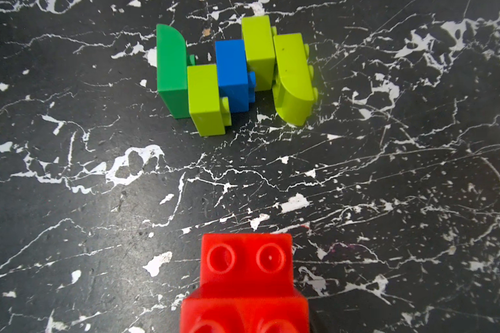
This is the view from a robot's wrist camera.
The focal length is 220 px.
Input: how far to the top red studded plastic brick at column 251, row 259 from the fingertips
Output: I'd put it at 3.7 centimeters.
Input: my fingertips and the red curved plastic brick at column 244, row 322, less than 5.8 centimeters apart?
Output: Yes.
